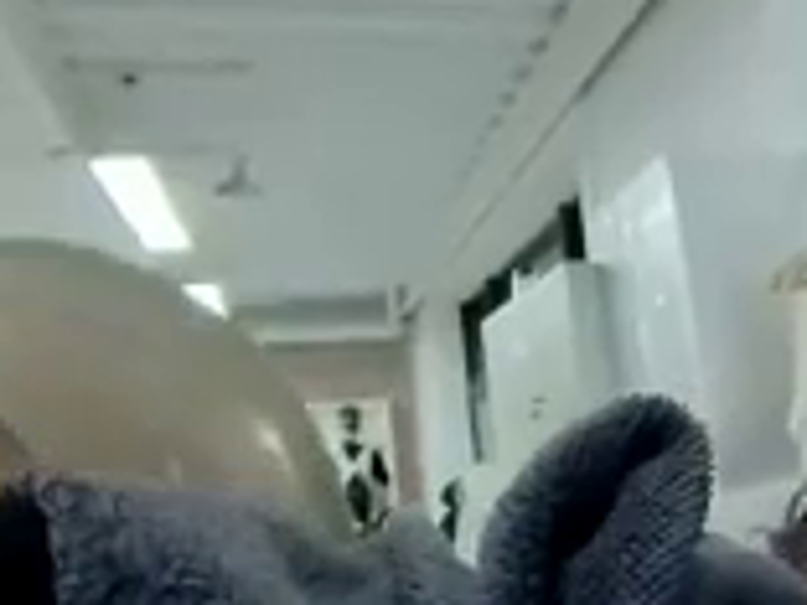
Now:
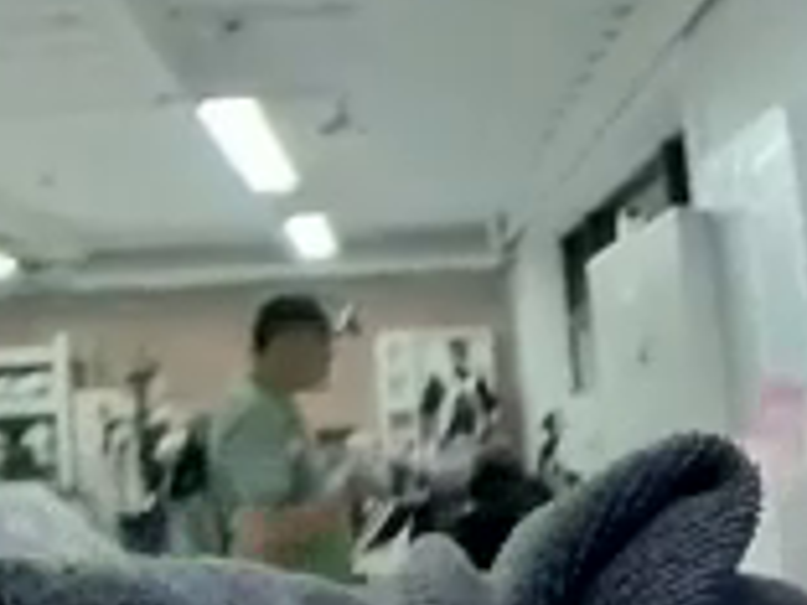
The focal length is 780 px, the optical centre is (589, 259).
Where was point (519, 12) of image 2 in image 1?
[418, 74]
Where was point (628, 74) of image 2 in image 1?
[525, 138]
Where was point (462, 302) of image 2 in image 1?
[360, 374]
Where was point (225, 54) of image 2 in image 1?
[120, 108]
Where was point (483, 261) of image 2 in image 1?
[381, 331]
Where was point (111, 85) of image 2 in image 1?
[3, 137]
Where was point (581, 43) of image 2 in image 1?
[480, 106]
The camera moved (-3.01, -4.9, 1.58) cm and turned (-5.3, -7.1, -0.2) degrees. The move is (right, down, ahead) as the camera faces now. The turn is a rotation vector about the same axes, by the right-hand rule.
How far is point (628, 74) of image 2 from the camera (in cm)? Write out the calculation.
In image 1: (525, 138)
Lens distortion: small
Without the rotation = (525, 138) rotated by (5.3, 7.1, 0.2) degrees = (622, 63)
Parallax in y = 63 - 74 = -11 px
Pixels from centre = 63 - 259 = -196 px
Depth = (focal length * move down - pixels from centre * move ahead) / parallax = (780 * (-4.9) - (-196) * 1.58) / (-11) = (-3822 - (-309.68)) / (-11) = -3512.32 / (-11) = 319.3 cm
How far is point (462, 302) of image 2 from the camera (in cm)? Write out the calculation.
In image 1: (360, 374)
Lens distortion: small
Without the rotation = (360, 374) rotated by (5.3, 7.1, 0.2) degrees = (463, 298)
Parallax in y = 298 - 302 = -4 px, too small to triangulate
Estimated depth ≈ 549.7 cm
